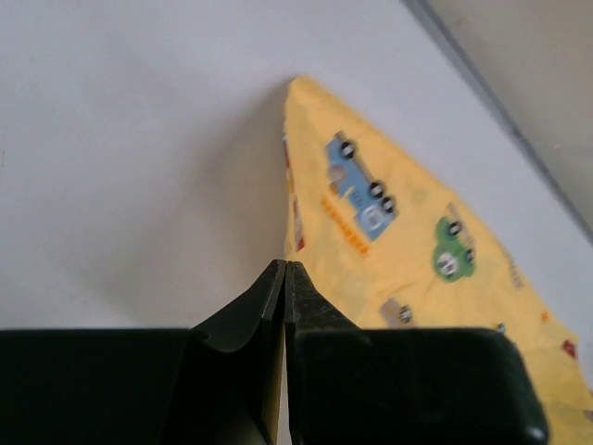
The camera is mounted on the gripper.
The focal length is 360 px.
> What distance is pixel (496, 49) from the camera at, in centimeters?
47 centimetres
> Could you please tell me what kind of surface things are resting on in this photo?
A plain, pale, smooth surface
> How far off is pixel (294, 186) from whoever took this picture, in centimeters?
35 centimetres
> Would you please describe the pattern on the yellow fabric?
It is printed with colourful cartoon vehicles, including a blue one and a green one.
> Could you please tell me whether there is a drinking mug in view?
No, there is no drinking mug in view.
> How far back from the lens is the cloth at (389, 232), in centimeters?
40 centimetres
